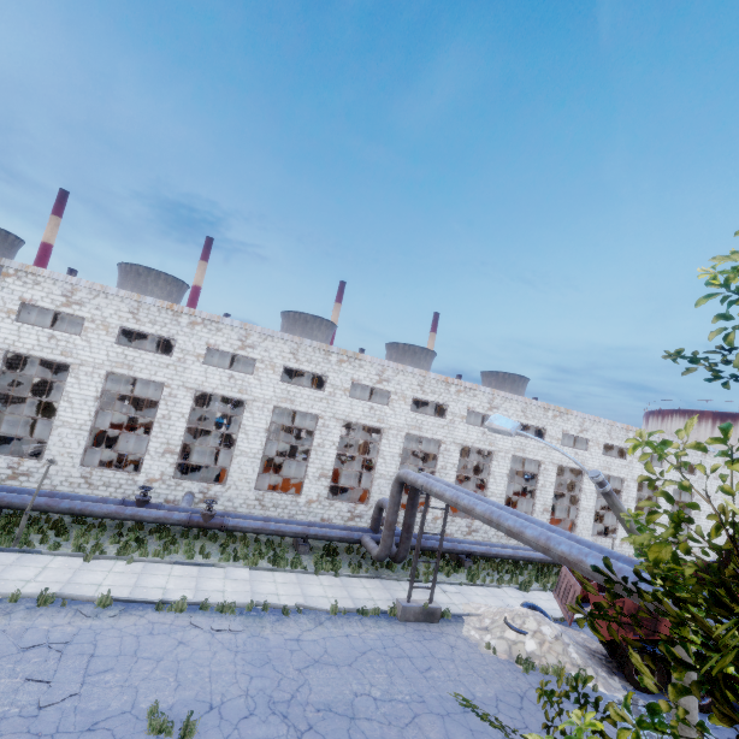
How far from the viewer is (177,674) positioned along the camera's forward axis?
960 centimetres

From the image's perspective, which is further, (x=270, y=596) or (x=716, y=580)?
(x=270, y=596)

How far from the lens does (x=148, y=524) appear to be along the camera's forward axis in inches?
745

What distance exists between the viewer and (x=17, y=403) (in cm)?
2309

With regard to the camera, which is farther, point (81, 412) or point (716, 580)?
point (81, 412)

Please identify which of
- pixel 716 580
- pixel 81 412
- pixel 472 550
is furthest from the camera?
pixel 472 550

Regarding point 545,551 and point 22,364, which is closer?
point 545,551

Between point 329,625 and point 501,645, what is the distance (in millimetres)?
6446

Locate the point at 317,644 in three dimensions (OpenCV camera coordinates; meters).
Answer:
(-1.66, 8.73, 12.07)

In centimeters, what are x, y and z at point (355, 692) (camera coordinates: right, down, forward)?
(-38, 876, 1031)

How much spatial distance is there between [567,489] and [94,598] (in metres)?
51.0

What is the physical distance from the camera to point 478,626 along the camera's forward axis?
15.4 metres

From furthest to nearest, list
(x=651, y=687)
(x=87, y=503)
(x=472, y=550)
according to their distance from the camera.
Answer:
(x=472, y=550) → (x=87, y=503) → (x=651, y=687)

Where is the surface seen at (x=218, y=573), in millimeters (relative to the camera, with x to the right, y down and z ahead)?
(-6082, 8249, 15364)

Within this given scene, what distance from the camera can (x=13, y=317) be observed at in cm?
1937

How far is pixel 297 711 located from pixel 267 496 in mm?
14438

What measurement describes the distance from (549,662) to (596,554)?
27.2ft

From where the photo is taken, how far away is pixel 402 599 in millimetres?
15135

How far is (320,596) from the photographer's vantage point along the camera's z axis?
15.3 m

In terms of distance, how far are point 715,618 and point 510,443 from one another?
92.2ft

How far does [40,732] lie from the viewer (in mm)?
7390

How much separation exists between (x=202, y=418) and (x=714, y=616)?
4110 cm

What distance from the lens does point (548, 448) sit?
30238 mm
